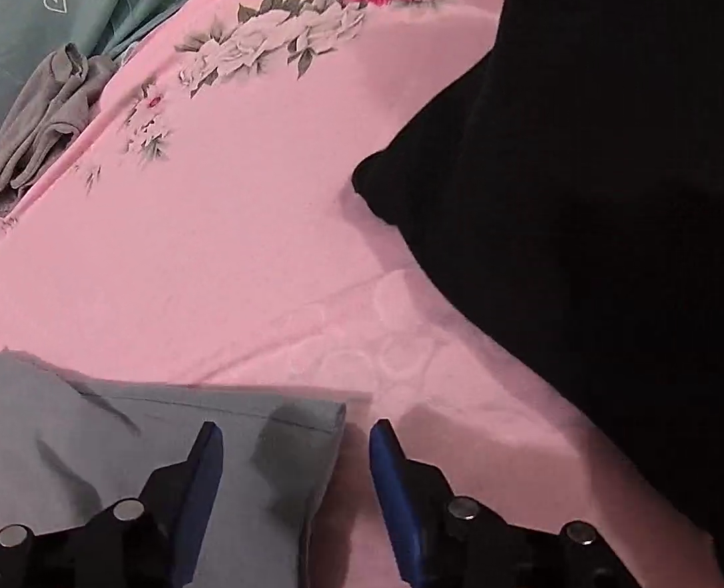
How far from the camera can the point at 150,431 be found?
162 mm

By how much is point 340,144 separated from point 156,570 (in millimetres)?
216

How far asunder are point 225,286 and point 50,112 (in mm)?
425

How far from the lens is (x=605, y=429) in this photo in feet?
0.331

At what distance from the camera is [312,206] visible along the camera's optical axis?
205 millimetres

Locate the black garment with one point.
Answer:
[637,194]

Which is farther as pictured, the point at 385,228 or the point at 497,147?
the point at 385,228

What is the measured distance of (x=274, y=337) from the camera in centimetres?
17.3

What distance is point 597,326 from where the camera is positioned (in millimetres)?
100

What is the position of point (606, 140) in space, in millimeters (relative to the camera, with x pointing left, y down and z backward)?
(-68, -42, -91)

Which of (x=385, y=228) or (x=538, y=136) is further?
(x=385, y=228)

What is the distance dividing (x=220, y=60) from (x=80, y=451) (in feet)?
1.175

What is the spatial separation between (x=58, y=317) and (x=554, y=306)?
1.133ft

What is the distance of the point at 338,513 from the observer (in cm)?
11.7

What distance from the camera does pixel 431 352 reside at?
144 mm

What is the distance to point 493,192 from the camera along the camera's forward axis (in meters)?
0.127

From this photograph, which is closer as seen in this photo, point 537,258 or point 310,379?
point 537,258

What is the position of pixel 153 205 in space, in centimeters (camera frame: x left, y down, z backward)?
(15.2, -6.9, -27.1)
